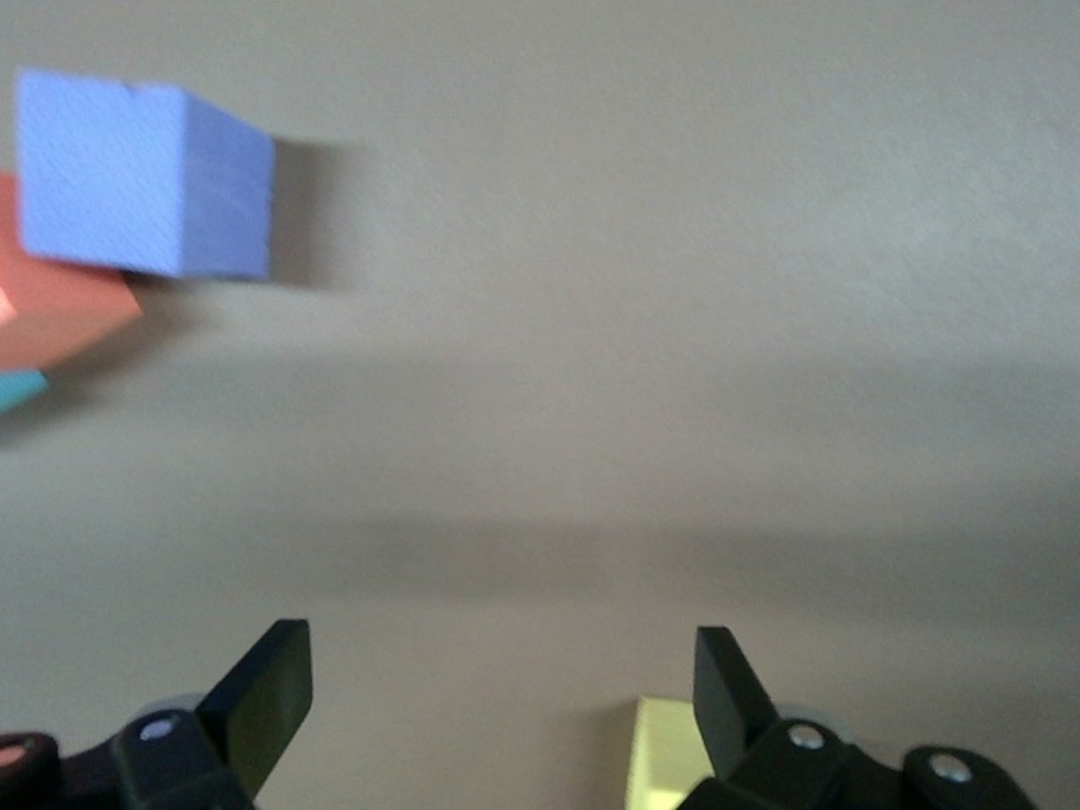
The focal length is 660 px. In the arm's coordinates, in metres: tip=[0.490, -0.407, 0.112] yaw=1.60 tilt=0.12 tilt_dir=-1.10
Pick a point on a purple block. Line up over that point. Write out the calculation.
Purple block: at (144, 178)
Spot straight below the gripper: (550, 519)
Gap right in the picture: about -0.127 m
Gap up in the picture: about 0.134 m
Picture right, in the arm's axes = (cos(yaw), sin(yaw)) = (cos(1.60), sin(1.60)) = (-0.029, 1.000)
Picture up, in the arm's axes = (-sin(yaw), cos(yaw)) = (-1.000, -0.029)
Move = gap right * picture right + gap up * picture up = -0.127 * (-0.029, 1.000) + 0.134 * (-1.000, -0.029) = (-0.130, -0.131) m
Goal = tip + move = (0.490, -0.407) + (-0.130, -0.131) = (0.360, -0.538) m
Length of the move = sqrt((-0.130)^2 + (-0.131)^2) = 0.185 m
Lined up before moving (within 0.02 m)? 0.185 >= 0.02, so no
